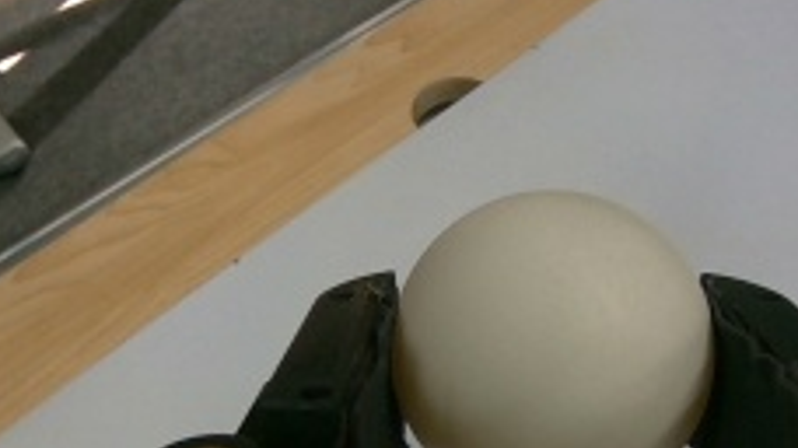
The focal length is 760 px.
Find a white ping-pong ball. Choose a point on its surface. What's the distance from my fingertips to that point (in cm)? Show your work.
Where the fingertips would meet: at (540, 362), depth: about 11.4 cm
White ping-pong ball: at (544, 372), depth: about 8.4 cm
Ahead = object depth - fingertip depth = 8.4 - 11.4 = -3.0 cm
Right of the fingertips: about -0.2 cm
Down from the fingertips: about -0.1 cm
Distance = sqrt(ahead^2 + right^2 + down^2) = sqrt((-3.0)^2 + (-0.2)^2 + (-0.1)^2) = 3.0 cm
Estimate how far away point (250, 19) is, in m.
1.43
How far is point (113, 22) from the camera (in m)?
1.44
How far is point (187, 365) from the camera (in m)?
0.33
